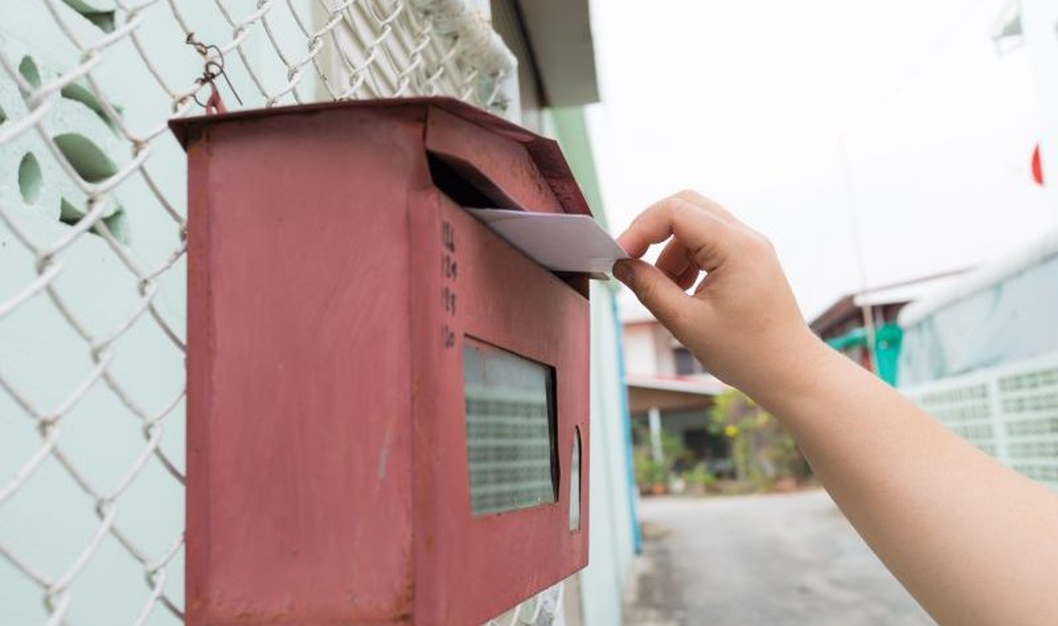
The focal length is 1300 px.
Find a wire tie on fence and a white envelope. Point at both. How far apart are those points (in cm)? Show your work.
Wire tie on fence: pixel (212, 76), depth ≈ 68.2 cm
White envelope: pixel (556, 238), depth ≈ 68.7 cm
Difference in the image plane ≈ 20.0 cm
Depth difference = 68.7 − 68.2 = 0.5 cm
Distance = √(difference in the image plane² + depth difference²) = √(20.0² + 0.5²) = 20.0 cm
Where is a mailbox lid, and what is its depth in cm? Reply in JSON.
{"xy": [455, 140], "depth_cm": 61.2}
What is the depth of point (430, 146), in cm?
59.6
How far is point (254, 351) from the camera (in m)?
0.598
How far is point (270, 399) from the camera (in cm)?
59.3
